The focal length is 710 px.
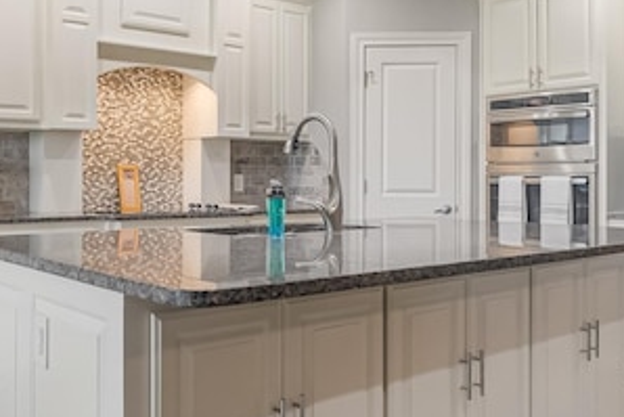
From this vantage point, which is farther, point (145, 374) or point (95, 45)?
point (95, 45)

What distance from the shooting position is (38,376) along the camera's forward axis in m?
1.77

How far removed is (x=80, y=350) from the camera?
1586mm

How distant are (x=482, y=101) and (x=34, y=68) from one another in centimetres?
292

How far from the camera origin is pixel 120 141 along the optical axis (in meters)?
4.52

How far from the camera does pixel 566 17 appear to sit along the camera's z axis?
444cm

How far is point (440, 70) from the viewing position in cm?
509

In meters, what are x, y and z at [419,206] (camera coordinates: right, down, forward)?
(0.76, -0.02, 5.12)

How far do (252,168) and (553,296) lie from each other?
3.15 m

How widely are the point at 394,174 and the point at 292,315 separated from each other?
3.51 meters

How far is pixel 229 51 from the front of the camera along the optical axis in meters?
4.61

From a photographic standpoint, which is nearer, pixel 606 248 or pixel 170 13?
pixel 606 248

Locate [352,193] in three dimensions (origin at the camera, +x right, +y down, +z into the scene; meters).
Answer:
(0.29, -0.11, 5.16)

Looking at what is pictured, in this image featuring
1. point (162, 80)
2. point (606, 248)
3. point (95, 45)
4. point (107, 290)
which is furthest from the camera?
point (162, 80)

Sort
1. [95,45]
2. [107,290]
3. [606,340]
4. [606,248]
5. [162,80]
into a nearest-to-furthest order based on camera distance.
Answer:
1. [107,290]
2. [606,248]
3. [606,340]
4. [95,45]
5. [162,80]

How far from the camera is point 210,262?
5.53 ft

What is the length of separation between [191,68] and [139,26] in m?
0.48

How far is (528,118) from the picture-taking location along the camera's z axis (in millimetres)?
4667

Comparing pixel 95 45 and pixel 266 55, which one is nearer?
pixel 95 45

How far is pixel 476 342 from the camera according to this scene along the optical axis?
2.17 meters

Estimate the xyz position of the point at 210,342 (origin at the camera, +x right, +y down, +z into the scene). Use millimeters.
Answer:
(-222, 289, 1558)

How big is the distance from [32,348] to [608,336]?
80.9 inches

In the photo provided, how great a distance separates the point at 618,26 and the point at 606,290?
230cm
